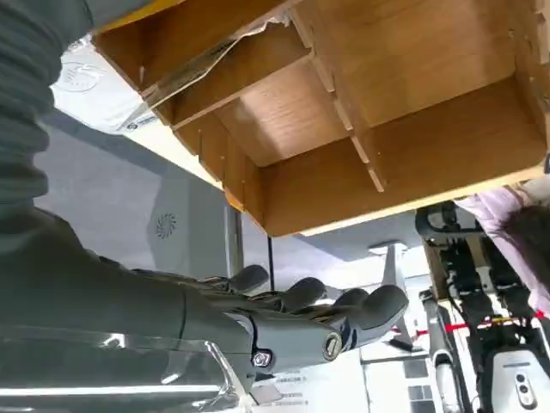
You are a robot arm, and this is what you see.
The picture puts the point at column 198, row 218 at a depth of 1.275m.
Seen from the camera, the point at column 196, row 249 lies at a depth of 1.228m.
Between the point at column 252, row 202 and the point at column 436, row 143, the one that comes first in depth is the point at column 436, row 143.
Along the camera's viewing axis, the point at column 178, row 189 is 1.293m out.
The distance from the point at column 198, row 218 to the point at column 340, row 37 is 1.107m.
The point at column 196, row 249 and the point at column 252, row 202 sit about 0.984m from each other.
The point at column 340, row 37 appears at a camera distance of 0.217m.
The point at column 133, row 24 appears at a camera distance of 0.221m.
